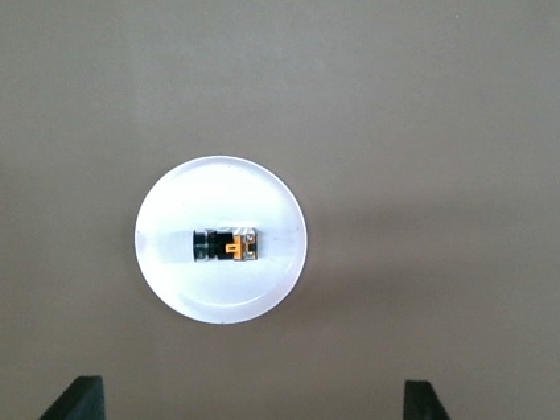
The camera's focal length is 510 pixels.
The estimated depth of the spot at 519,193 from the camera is 55.9 centimeters.
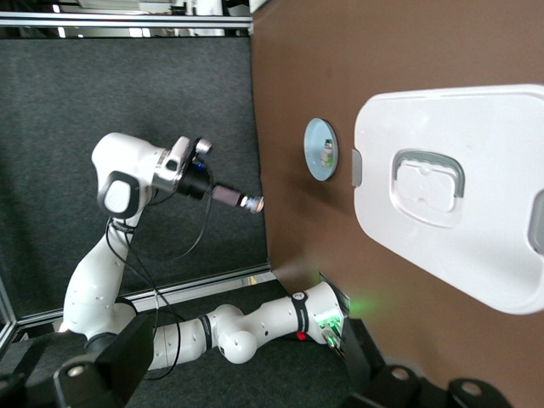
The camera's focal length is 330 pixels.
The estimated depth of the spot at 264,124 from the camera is 145.5 centimeters.
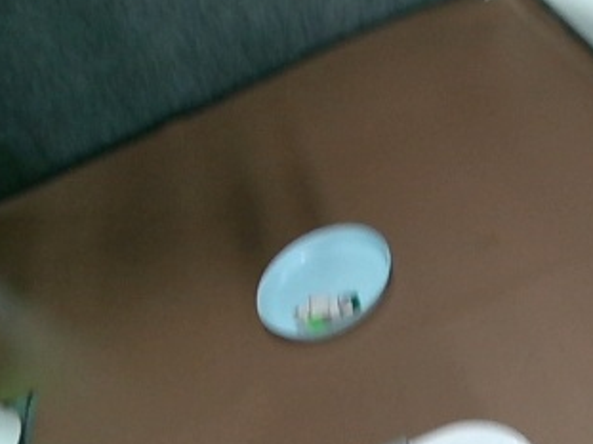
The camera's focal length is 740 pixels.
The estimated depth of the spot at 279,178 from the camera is 121.7 centimeters.
